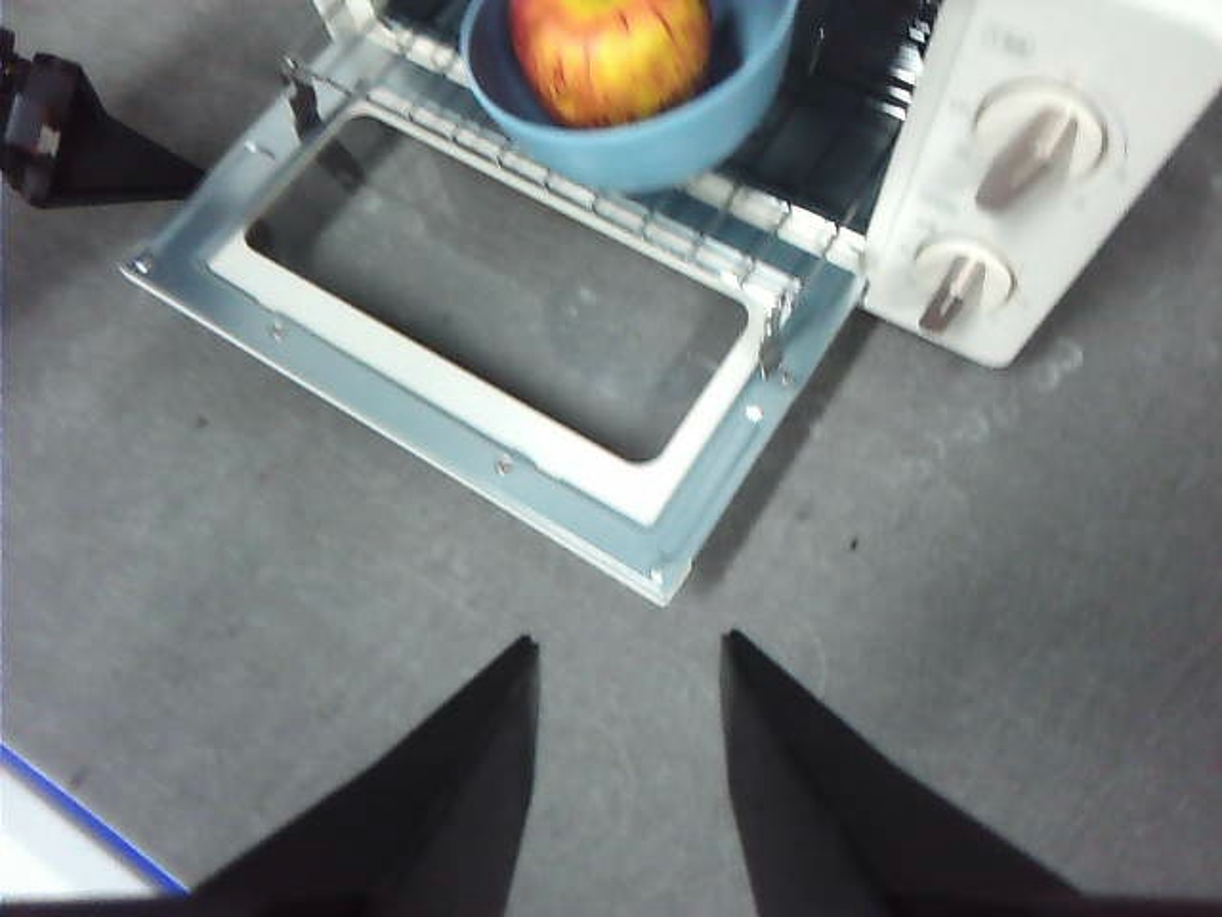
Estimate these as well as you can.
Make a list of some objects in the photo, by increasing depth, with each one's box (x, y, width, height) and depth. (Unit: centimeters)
1. blue bowl: [460, 0, 338, 193]; 28.5 cm
2. red yellow apple: [510, 0, 202, 128]; 29.2 cm
3. white toaster oven: [124, 0, 1098, 604]; 40.4 cm

